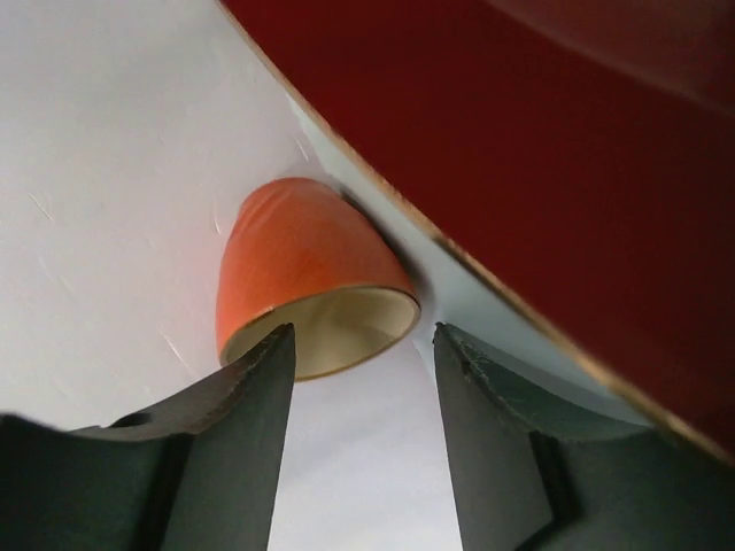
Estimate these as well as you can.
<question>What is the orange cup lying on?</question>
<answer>The orange cup is lying on a white surface.</answer>
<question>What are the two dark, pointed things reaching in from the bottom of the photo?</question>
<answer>The gripper's fingers</answer>
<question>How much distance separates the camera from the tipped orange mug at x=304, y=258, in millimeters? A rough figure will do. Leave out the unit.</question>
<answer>129</answer>
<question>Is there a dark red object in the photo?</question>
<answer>Yes, there is a large dark red object in the upper right.</answer>
